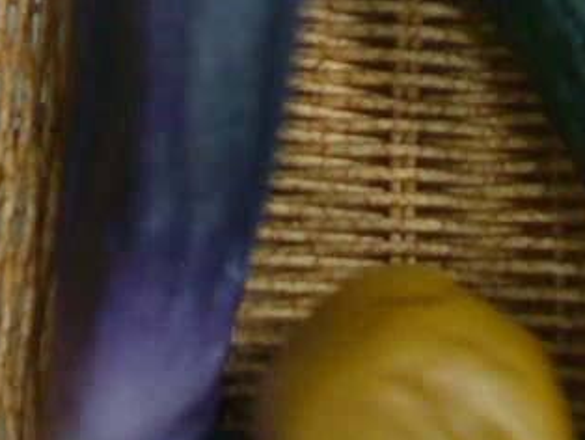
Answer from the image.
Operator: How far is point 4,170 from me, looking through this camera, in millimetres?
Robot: Approximately 203 mm.
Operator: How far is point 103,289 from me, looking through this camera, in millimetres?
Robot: Approximately 176 mm.
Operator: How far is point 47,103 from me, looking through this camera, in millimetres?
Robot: Approximately 207 mm.
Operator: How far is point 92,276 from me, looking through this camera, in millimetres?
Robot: Approximately 178 mm.
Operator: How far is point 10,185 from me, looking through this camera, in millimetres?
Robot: Approximately 202 mm.
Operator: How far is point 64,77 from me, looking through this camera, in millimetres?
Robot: Approximately 207 mm.
